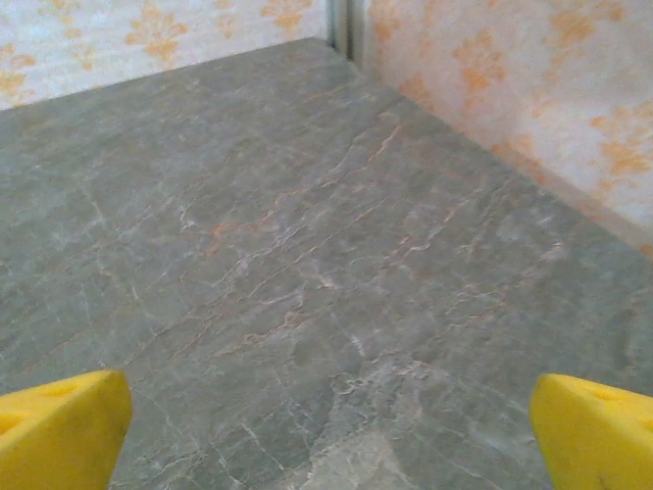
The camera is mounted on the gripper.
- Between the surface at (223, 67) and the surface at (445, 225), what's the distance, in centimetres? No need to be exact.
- I'd say 31cm.
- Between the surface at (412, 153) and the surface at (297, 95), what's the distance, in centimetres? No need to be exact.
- I'd say 14cm.
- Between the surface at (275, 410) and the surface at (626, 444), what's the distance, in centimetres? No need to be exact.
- I'd say 14cm.
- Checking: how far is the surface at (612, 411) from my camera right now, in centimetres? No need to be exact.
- The depth is 7cm.
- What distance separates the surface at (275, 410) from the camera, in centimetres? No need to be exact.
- The depth is 17cm.
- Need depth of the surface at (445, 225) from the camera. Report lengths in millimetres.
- 250mm or so.
